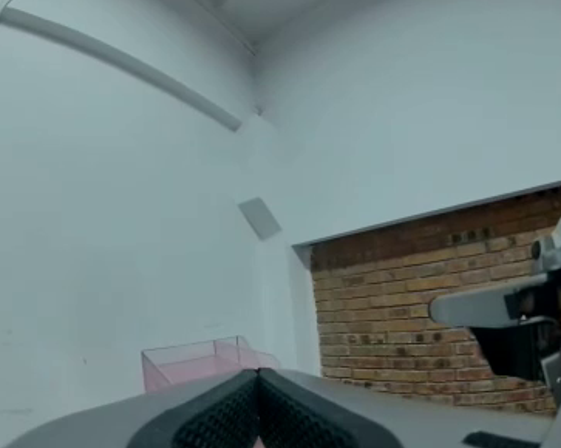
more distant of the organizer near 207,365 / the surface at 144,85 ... surface at 144,85
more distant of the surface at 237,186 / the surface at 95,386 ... surface at 237,186
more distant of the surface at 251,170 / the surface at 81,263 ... surface at 251,170
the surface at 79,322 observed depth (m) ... 0.453
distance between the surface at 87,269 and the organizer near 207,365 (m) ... 0.453
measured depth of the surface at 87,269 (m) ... 0.517
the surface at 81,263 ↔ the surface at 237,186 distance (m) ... 0.791
